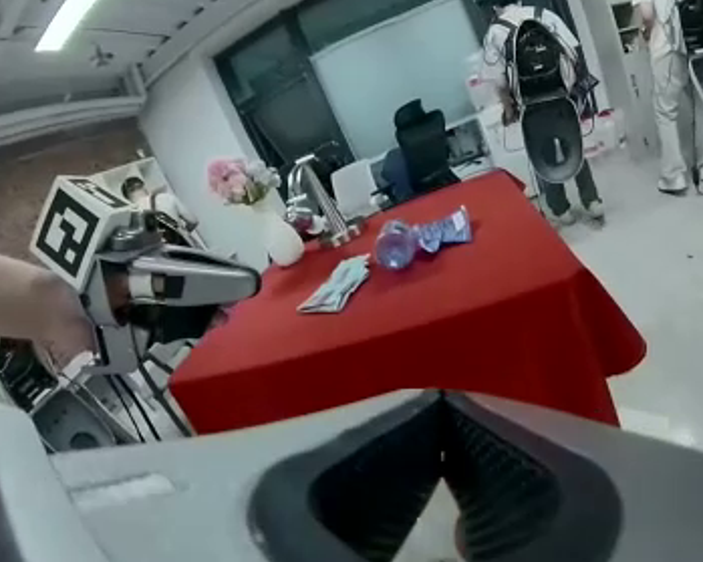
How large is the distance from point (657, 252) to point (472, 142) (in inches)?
88.62

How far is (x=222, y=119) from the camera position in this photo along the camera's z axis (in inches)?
114.91

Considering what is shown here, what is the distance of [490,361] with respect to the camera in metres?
0.369

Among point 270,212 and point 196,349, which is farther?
point 270,212

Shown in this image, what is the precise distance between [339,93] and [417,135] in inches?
53.35

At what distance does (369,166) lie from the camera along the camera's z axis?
2.748 m

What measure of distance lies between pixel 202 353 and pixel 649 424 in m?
0.901

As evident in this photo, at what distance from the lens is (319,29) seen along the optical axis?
102.39 inches

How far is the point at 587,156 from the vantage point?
1.982 meters

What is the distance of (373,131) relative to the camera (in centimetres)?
297.8

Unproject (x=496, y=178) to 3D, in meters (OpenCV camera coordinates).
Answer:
(0.368, -0.268, 0.702)

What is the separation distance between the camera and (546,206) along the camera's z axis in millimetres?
1906

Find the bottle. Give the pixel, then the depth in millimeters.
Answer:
[397,242], 489 millimeters

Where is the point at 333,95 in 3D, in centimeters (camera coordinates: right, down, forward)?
(-27.3, -189.4, 290.9)

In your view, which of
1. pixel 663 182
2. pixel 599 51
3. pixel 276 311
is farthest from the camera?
pixel 599 51

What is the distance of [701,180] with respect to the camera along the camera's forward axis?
3.535 ft

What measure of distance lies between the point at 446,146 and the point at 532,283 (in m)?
1.928

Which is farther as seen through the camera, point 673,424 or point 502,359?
point 673,424
